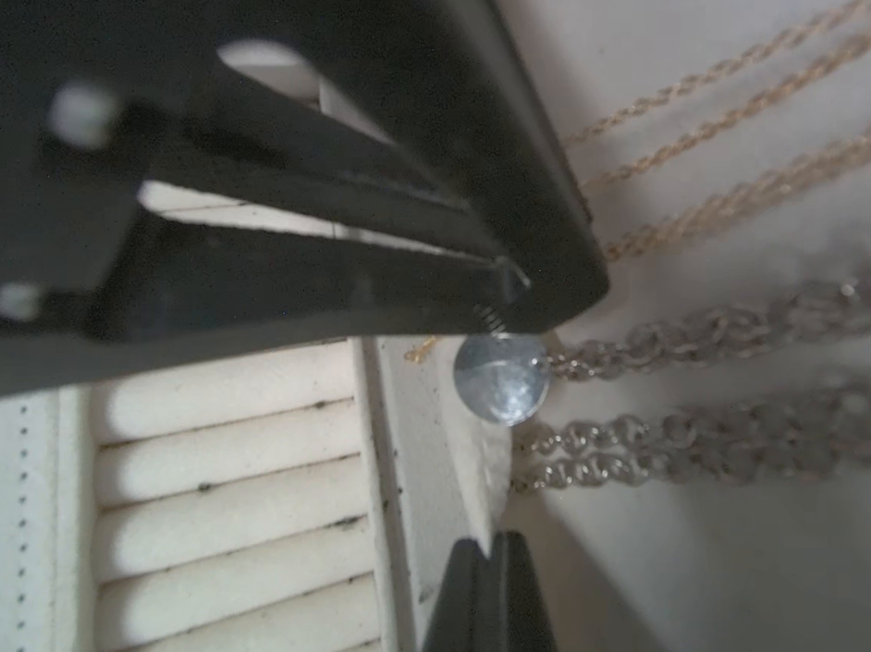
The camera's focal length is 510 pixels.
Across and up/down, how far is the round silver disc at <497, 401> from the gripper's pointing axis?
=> 3 mm to the right, 26 mm up.
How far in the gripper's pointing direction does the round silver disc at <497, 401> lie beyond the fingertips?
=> Approx. 7 mm.
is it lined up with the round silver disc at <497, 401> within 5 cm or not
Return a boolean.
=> true
